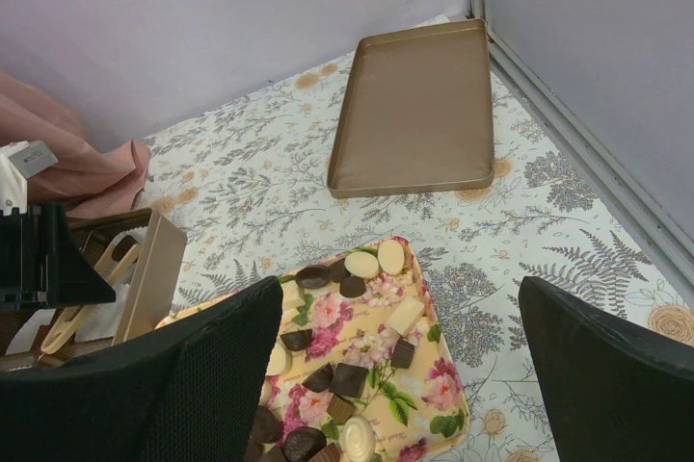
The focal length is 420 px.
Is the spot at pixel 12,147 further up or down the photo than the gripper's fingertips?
The spot at pixel 12,147 is further up in the photo.
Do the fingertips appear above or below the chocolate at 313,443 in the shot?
In the shot, the fingertips are above the chocolate at 313,443.
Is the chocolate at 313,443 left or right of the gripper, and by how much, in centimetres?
Just about 7.5 centimetres left.
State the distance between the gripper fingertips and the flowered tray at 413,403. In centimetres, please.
Approximately 24.8 centimetres.
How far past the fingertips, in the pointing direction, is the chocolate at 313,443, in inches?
Still 0.3 inches.
